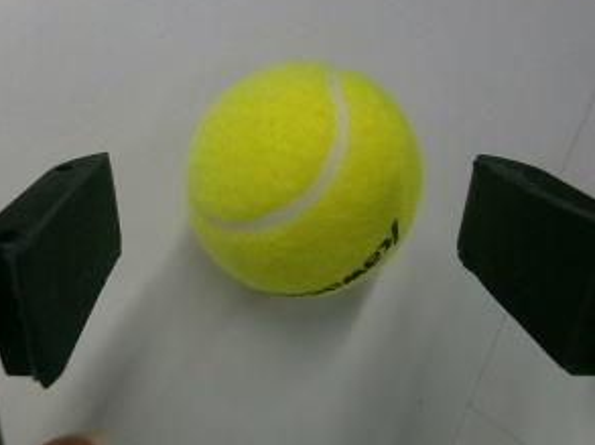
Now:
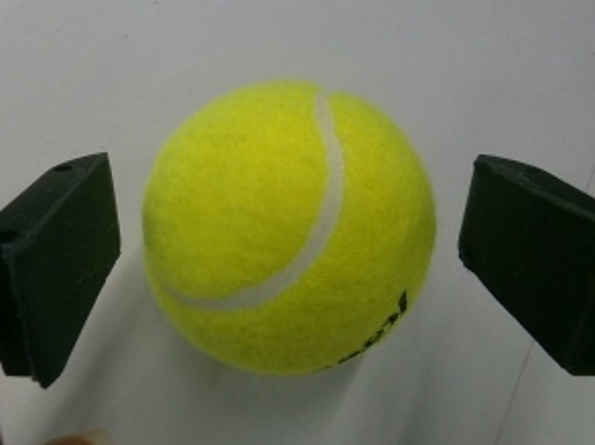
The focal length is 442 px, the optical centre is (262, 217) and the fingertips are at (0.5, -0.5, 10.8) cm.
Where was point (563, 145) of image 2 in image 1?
[542, 132]
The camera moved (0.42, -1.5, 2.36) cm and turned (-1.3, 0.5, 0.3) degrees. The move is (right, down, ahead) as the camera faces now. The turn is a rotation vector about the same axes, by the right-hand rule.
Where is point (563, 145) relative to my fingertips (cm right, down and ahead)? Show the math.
Same point in image 1: (542, 132)
Lens distortion: small
Without the rotation = (542, 132) rotated by (1.3, -0.5, -0.3) degrees = (537, 121)
Parallax in x = 537 − 563 = -26 px
Pixels from centre = 537 − 262 = 275 px
Depth = (focal length × move right − pixels from centre × move ahead) / parallax = (442 × 0.42 − 275 × 2.36) / (-26) = (185.64 − 649) / (-26) = -463.36 / (-26) = 17.8 cm
Right of the camera ≈ 12.3 cm
Down from the camera ≈ -2.9 cm
From the fingertips = (right, down, depth) − fingertips = (12.3, -2.9, 17.8) − (0.5, -0.5, 10.8) = (11.8, -2.4, 7.0) cm
Is that point where the fingertips would close? no
